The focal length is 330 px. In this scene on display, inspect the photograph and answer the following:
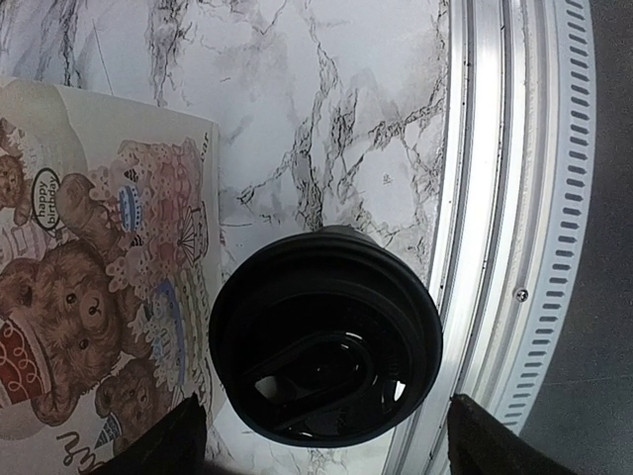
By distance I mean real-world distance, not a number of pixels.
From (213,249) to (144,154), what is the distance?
95 mm

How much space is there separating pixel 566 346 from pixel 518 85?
0.701ft

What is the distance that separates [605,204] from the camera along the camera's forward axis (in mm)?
197

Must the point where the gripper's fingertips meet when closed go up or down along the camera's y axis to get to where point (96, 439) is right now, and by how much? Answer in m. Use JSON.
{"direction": "down", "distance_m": 0.023}

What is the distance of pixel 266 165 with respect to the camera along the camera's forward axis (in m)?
0.216

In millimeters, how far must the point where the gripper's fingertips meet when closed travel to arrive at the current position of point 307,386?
17

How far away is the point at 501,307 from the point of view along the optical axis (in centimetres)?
22.1

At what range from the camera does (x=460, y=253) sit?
0.218 metres

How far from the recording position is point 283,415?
109 millimetres

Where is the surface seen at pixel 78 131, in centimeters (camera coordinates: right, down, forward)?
(-8.6, -4.0, 9.1)

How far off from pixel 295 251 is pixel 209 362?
0.468 feet

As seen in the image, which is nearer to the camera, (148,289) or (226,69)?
(148,289)

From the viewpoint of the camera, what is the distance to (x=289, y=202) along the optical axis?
22.0 centimetres

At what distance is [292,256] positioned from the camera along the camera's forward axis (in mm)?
106

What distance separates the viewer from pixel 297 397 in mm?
109

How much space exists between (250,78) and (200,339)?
0.174m

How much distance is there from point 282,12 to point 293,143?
0.318ft

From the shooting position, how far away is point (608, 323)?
21.5cm

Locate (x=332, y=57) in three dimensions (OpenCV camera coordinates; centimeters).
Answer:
(0.7, -12.2, 19.6)

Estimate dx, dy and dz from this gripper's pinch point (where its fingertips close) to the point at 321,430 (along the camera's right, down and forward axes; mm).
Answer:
(-1, 17, 19)

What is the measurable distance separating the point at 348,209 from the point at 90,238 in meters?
0.155

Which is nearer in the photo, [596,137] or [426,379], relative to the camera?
[426,379]

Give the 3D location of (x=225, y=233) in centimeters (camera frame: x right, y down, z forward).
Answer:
(-6.9, -0.8, 22.9)

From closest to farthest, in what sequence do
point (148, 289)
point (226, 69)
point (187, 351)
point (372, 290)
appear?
point (372, 290), point (148, 289), point (187, 351), point (226, 69)

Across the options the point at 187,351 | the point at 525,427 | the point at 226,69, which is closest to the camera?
the point at 187,351

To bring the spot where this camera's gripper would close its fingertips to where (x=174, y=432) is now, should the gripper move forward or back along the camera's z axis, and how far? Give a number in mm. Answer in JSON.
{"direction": "back", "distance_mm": 21}

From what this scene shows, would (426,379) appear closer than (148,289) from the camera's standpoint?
Yes
